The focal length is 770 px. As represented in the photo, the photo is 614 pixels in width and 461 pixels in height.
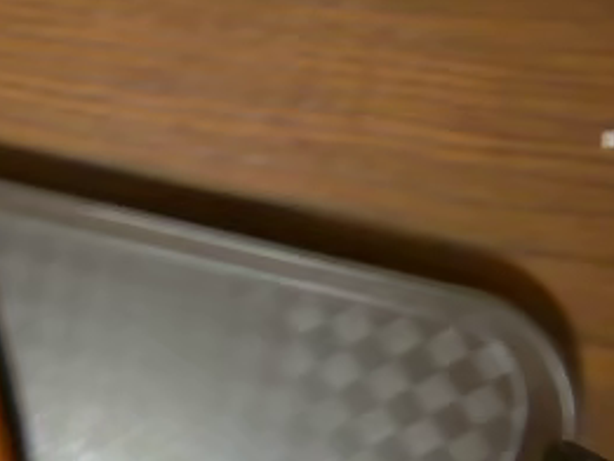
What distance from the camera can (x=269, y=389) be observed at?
30.1cm

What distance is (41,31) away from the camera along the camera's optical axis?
0.285m

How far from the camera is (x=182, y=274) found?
0.294m

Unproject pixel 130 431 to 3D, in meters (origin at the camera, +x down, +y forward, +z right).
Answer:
(0.082, 0.301, -0.071)

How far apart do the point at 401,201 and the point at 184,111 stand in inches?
3.45

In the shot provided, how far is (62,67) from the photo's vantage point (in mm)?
287

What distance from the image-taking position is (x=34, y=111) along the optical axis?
288mm

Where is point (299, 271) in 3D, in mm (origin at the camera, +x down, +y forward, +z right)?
(16, 295, -4)

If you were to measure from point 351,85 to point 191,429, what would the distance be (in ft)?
0.481

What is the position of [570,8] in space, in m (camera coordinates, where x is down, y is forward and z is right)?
(-0.078, 0.291, 0.089)

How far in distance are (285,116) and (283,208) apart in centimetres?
3.5

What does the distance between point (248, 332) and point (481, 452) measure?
0.317 feet

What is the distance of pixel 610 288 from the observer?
11.90 inches

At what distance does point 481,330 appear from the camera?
0.296m

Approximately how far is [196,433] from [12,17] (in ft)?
0.593

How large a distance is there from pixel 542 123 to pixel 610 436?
4.63 inches

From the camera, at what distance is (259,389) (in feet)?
0.986

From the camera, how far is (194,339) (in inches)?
11.71
